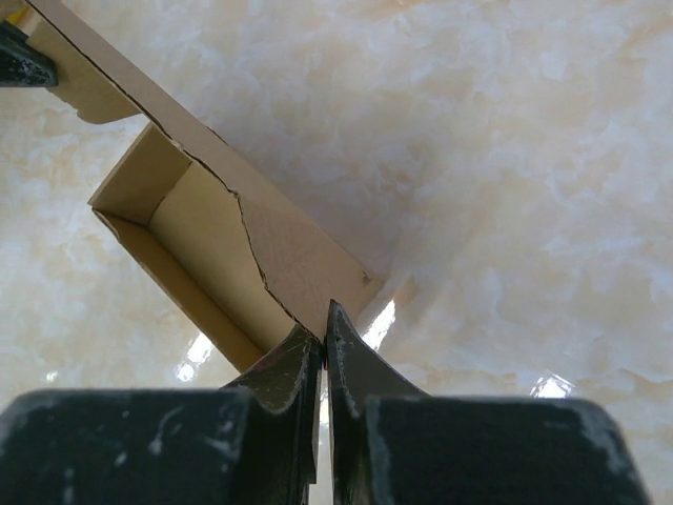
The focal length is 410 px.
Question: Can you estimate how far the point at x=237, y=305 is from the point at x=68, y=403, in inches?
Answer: 11 in

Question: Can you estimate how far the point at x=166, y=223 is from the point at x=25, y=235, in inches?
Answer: 6 in

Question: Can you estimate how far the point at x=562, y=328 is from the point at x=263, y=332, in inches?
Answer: 7 in

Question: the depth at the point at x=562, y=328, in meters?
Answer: 0.23 m

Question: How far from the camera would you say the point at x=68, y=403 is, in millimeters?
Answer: 33 mm

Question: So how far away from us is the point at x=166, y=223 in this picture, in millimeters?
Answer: 320 mm

